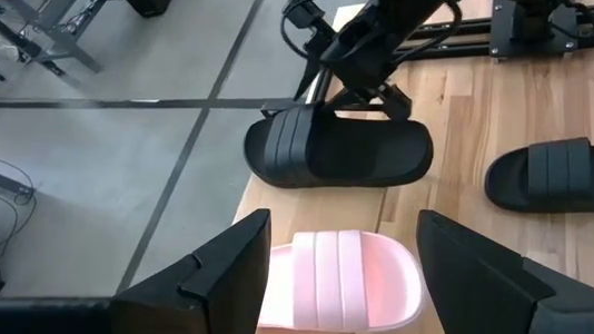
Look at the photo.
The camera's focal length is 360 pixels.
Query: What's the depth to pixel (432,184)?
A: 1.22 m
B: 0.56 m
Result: B
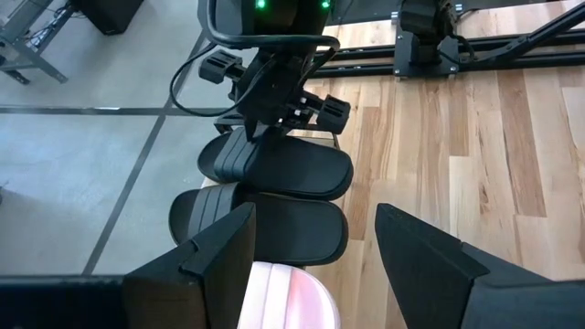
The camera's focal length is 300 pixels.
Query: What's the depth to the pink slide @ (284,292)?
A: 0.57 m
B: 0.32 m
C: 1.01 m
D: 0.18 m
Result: B
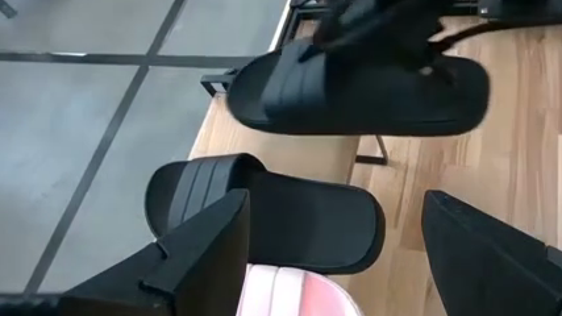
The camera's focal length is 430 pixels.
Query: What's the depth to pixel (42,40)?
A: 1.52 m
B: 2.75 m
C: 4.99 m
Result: B
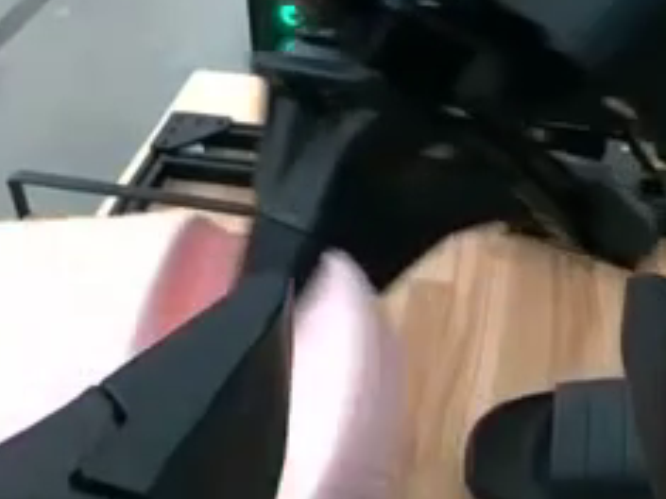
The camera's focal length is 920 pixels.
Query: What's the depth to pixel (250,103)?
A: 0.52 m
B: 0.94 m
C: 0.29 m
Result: B
